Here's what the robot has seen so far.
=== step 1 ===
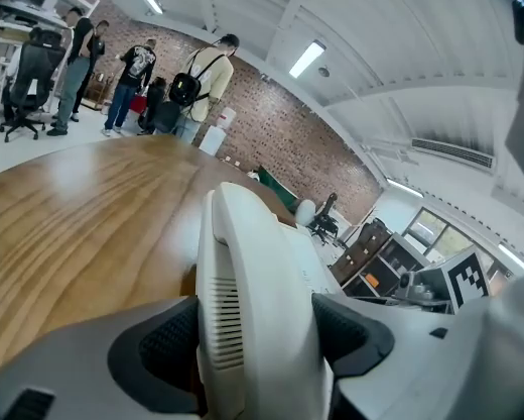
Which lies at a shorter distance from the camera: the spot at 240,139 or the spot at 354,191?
the spot at 240,139
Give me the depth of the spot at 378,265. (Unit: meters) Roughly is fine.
1.2 m
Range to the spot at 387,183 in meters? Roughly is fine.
3.9 m
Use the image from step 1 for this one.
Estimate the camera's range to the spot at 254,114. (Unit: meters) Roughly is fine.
3.0 m
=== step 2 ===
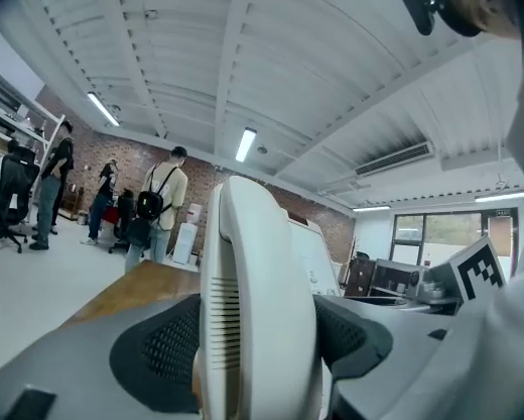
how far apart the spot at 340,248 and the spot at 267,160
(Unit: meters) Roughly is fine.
3.5 m
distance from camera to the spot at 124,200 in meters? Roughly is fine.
2.1 m
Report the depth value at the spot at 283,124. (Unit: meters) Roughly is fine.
2.2 m
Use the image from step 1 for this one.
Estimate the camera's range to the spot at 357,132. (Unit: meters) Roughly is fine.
3.2 m
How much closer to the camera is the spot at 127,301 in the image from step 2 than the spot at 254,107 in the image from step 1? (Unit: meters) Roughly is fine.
2.7 m
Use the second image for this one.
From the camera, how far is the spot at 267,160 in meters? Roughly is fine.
3.6 m
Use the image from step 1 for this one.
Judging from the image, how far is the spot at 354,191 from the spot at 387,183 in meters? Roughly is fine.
1.3 m
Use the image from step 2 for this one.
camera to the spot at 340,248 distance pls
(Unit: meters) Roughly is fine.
4.4 m
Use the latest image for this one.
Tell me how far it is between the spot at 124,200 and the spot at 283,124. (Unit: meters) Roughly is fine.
3.0 m
